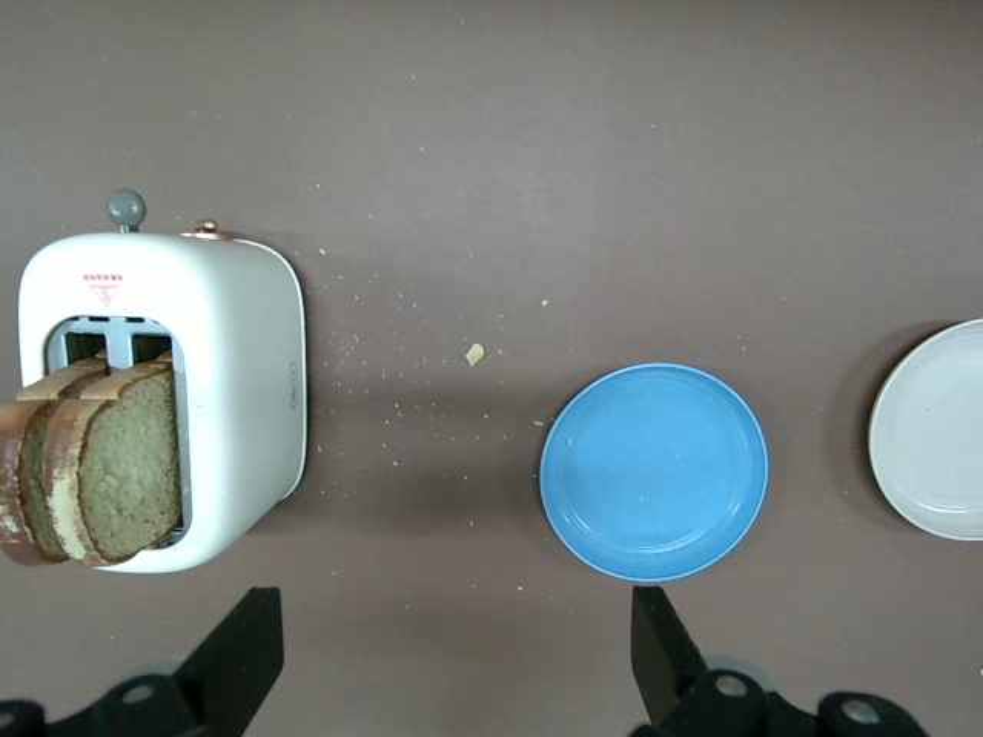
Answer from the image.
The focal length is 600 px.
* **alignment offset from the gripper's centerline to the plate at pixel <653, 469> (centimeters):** right 15 and down 6
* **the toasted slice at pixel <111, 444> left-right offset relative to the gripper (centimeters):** left 20
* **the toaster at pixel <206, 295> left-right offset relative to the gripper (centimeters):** left 17
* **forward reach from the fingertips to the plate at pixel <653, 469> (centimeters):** 37
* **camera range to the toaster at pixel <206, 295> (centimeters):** 36
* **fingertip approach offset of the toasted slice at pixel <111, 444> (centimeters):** 16
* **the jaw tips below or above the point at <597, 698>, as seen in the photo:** above
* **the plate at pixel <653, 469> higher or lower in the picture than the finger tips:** higher
